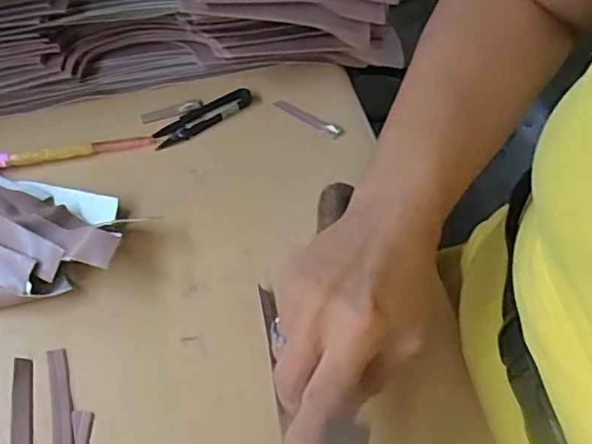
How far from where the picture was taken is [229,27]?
0.485 m

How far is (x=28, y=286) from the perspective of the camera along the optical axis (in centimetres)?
34.9

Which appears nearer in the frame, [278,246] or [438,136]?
[438,136]

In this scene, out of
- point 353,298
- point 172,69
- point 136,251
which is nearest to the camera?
point 353,298

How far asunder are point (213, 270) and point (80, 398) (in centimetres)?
11.7

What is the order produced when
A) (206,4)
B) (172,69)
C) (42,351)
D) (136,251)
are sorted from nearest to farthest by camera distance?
(42,351), (136,251), (206,4), (172,69)

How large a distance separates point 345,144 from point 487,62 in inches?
6.46

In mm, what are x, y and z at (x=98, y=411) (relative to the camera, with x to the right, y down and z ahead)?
(-117, 111, 327)

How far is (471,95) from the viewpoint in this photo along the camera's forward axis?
31.6cm

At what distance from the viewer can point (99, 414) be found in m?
0.327

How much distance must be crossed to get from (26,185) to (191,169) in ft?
0.435

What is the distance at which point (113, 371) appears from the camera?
13.48 inches

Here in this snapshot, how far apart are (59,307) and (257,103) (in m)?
0.241

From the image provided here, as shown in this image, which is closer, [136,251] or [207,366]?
[207,366]

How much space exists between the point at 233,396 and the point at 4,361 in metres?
0.144

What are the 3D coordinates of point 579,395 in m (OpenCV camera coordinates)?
(0.113, 0.069, 0.256)

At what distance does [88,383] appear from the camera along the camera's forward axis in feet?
1.105

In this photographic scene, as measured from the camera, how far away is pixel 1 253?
35.8cm

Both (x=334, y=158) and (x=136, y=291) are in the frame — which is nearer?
(x=136, y=291)

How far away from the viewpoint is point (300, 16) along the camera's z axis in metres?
0.457

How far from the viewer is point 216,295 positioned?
0.378 metres

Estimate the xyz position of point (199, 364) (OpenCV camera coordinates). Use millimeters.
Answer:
(-60, 87, 349)

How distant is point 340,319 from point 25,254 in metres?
0.221
